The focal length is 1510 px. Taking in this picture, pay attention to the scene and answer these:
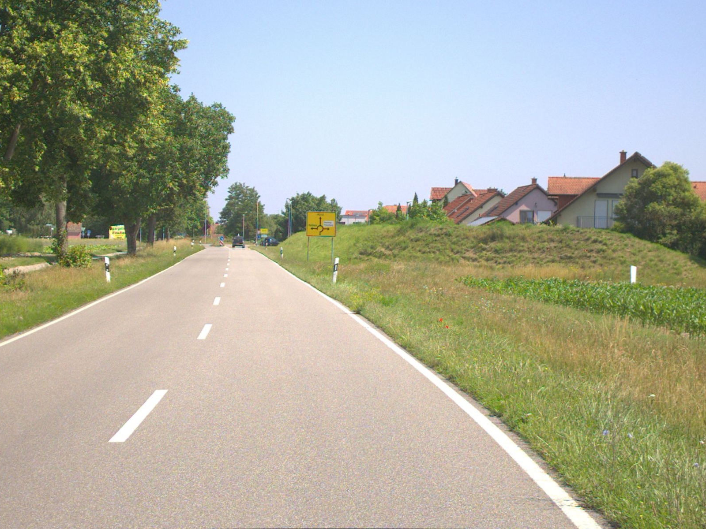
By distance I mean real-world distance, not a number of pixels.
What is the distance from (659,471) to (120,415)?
556 centimetres

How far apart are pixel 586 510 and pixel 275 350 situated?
12.5 metres

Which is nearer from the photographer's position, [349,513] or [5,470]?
[349,513]

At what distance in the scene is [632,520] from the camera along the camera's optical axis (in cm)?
783

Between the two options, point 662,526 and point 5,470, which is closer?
point 662,526

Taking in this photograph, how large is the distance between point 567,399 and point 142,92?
28.0m

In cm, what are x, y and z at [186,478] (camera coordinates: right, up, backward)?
(-107, -137, -971)

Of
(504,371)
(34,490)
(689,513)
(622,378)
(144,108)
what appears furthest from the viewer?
(144,108)

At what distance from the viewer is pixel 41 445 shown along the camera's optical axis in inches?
444

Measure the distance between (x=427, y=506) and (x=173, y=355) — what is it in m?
11.4

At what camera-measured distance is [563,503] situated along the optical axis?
28.7 ft

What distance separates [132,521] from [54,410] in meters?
5.72

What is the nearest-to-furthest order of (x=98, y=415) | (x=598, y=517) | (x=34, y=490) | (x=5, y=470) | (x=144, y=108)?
(x=598, y=517)
(x=34, y=490)
(x=5, y=470)
(x=98, y=415)
(x=144, y=108)

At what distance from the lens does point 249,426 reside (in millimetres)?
12369

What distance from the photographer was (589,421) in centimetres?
1157

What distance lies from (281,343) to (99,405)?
834 cm

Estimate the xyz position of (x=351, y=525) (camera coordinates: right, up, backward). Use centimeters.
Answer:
(-1, -138, -806)

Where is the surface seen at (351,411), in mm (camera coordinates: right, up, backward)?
(-9, -1310, -13562)

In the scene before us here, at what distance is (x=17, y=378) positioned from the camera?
1699cm

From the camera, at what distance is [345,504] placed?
28.6 feet

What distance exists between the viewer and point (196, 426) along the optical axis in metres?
12.4

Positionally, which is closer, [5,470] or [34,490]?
[34,490]

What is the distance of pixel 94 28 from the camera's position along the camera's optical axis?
38901mm
